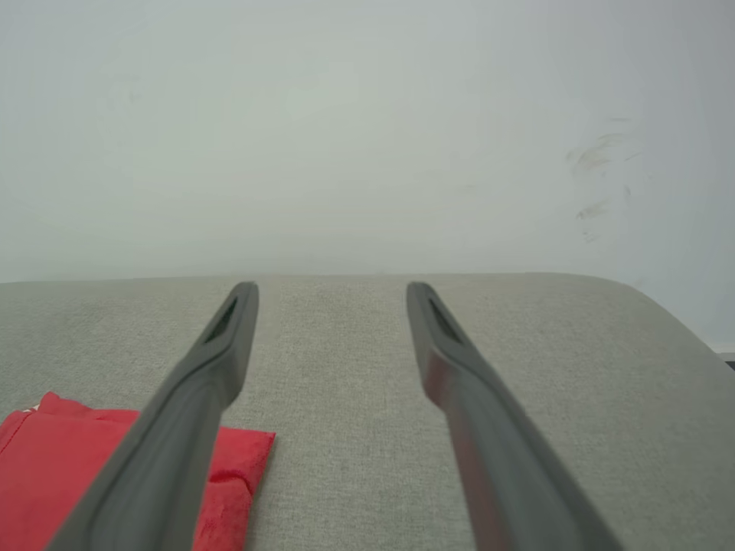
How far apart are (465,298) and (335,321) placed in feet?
0.534

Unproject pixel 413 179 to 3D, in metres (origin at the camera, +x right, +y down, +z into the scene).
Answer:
(0.076, -0.162, 0.636)

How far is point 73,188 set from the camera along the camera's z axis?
0.648m

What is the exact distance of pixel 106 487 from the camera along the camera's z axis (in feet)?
0.171

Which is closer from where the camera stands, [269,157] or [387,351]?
[387,351]

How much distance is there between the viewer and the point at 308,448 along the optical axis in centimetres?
27.6

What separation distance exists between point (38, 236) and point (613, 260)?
1.118 m

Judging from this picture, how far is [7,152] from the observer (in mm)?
617

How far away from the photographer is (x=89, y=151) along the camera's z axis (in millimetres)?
616

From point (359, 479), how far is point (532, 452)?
224 millimetres

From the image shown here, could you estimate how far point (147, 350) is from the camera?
37.2 cm

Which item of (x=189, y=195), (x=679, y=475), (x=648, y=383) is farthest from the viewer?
(x=189, y=195)

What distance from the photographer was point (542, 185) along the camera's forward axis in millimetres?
638

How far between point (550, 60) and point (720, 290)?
537 mm

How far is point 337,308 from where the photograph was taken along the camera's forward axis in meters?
0.441

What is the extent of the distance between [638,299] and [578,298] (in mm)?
89

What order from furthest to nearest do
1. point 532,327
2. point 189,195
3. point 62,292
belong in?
point 189,195
point 62,292
point 532,327

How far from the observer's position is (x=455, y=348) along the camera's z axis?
0.084m

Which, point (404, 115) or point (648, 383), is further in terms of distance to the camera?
point (404, 115)

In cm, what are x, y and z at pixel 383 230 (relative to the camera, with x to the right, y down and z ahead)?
(2.7, -8.1, 67.9)

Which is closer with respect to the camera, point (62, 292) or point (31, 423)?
point (31, 423)

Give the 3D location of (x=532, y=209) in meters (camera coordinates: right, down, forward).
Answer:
(0.275, -0.112, 0.657)

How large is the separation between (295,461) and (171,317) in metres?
0.258
